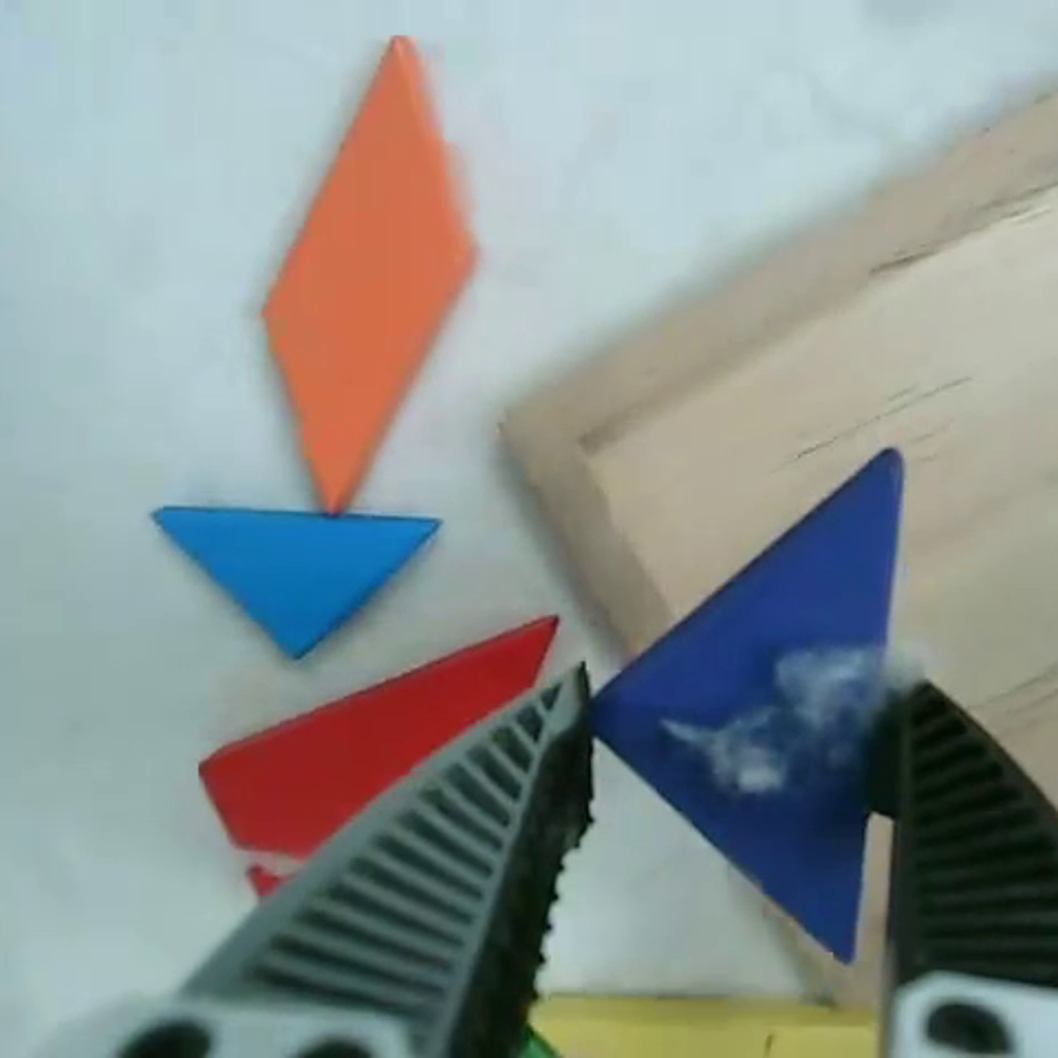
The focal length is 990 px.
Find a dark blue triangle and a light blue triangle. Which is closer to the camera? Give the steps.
Dark blue triangle: pixel (765, 684), depth ≈ 11.3 cm
Light blue triangle: pixel (292, 563), depth ≈ 16.8 cm
Depths: 11.3 < 16.8
Closer to the camera: dark blue triangle
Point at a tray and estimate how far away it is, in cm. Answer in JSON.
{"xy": [836, 243], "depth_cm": 16.1}
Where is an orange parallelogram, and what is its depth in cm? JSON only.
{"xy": [371, 276], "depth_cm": 16.4}
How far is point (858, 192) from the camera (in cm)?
16.2
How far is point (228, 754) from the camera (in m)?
0.174
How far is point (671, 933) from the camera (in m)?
0.183
